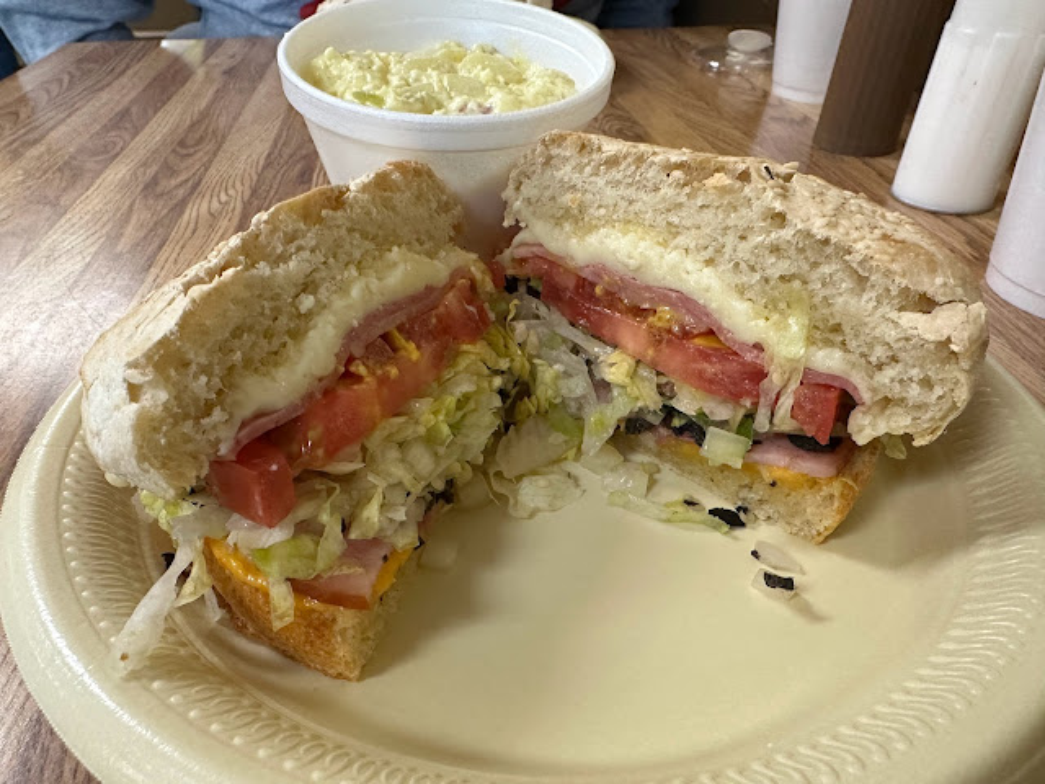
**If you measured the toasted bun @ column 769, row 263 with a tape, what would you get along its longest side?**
roughly 0.120 m

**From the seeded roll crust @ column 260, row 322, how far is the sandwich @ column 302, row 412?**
roughly 0.022 m

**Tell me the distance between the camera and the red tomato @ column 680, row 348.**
roughly 0.292 m

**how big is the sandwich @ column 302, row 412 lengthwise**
roughly 0.130 m

